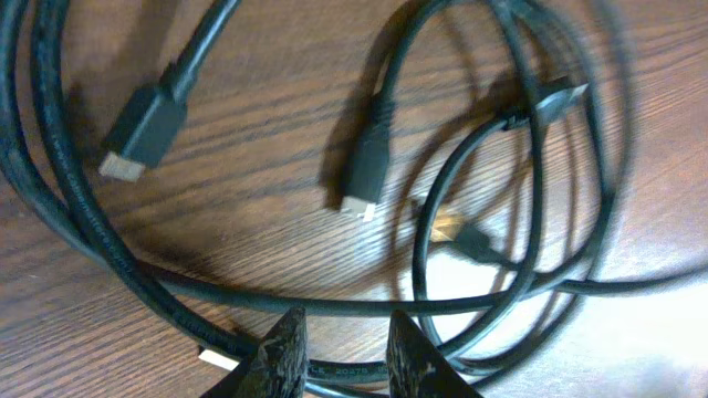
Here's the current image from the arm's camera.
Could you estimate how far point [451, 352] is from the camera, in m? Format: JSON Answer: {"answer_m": 0.160}
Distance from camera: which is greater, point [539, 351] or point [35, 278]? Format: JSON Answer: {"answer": "point [539, 351]"}
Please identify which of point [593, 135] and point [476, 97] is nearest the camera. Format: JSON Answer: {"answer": "point [476, 97]"}
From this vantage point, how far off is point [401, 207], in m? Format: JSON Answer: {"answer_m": 0.145}
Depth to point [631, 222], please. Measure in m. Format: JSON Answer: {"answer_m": 0.235}
